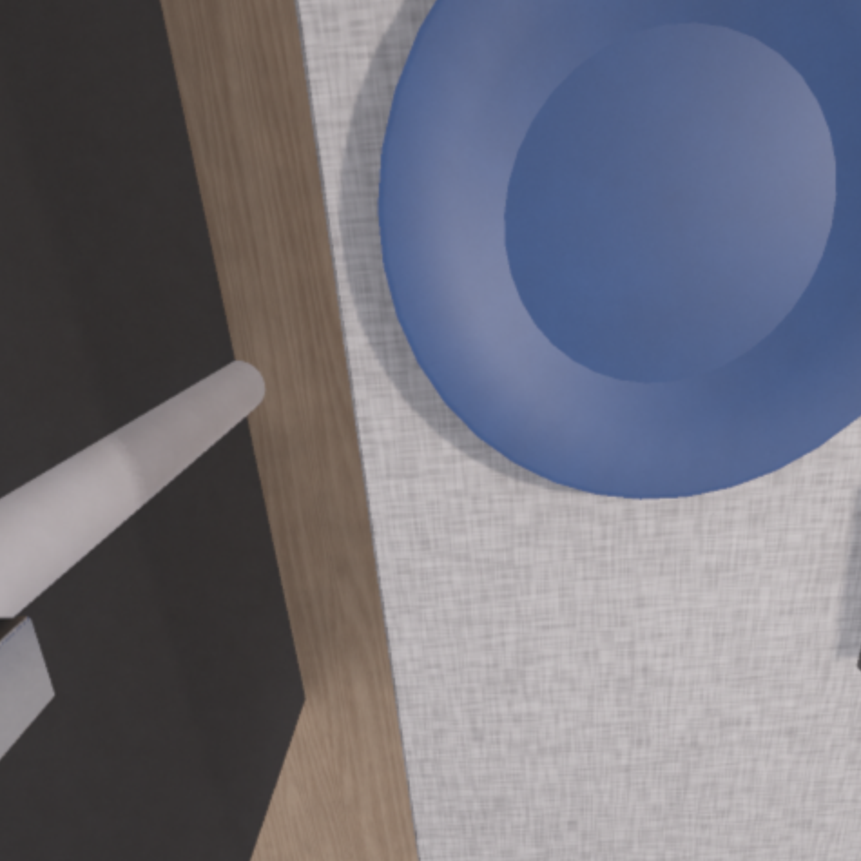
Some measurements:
Which sits nearest the claw tips: pixel (773,638) or the plate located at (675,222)? Answer in JSON.
=> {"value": "plate"}
Tool frame: pixel (731,796)'s up/down offset from the tool axis (meters)? Answer in JSON. Use signs: + is down.
=> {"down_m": 0.290}
Pixel (731,796), relative to the gripper: left side or right side? Answer in JSON.
=> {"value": "right"}
Determine how far the end effector tips are from pixel (428,272). Report lengths in meters. Answer in JSON.
=> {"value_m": 0.237}
What's the approach distance from the fingertips to pixel (731,796) (meters)? Answer in JSON.
=> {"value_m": 0.249}
